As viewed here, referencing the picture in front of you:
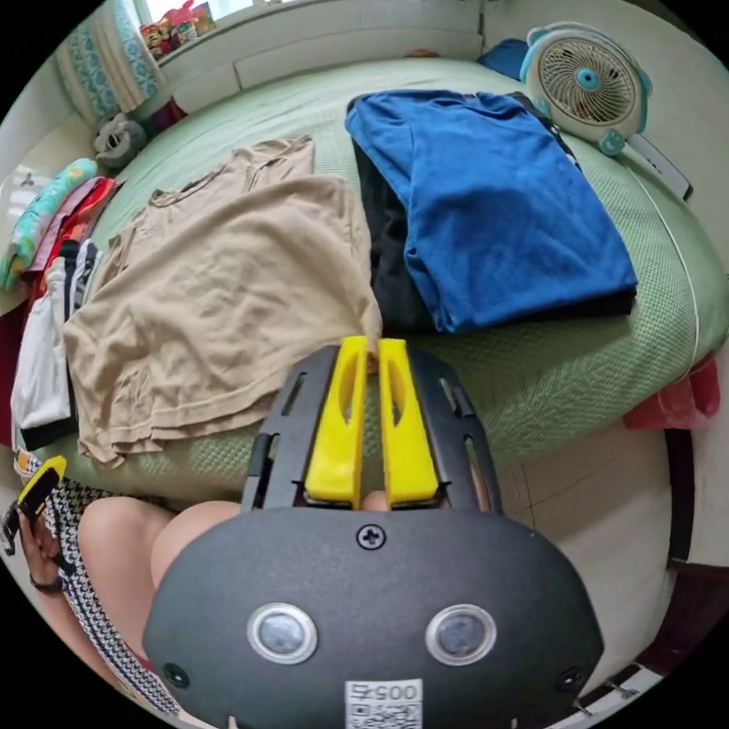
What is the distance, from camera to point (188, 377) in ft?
0.696

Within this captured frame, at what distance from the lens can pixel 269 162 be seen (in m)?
0.305

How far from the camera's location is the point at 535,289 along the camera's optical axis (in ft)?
0.474

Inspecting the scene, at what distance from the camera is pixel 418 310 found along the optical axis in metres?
0.166

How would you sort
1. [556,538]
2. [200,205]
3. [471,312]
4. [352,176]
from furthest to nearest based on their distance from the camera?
[556,538], [200,205], [352,176], [471,312]

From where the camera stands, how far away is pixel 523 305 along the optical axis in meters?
0.143

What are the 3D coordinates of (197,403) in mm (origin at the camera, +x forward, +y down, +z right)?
(207, 39, -160)

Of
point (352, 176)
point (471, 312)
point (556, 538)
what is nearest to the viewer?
point (471, 312)

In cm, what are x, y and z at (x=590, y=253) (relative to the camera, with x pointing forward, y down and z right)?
(14.8, -9.5, 19.8)

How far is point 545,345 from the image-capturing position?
0.580 ft

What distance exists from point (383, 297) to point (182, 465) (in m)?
0.261

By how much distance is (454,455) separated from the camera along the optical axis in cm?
6.8

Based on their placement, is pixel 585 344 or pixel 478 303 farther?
pixel 585 344

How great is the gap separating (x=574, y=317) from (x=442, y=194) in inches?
6.10

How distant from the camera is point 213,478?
211 millimetres

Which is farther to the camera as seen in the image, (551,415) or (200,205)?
(200,205)

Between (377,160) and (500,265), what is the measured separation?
0.149 meters

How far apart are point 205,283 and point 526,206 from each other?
0.314 m

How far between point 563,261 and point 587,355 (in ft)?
0.310

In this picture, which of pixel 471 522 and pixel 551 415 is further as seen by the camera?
pixel 551 415

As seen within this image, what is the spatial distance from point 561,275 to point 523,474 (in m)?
0.643

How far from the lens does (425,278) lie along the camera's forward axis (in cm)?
15.9

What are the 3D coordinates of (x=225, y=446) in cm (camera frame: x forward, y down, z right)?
(20.5, 7.7, -12.9)
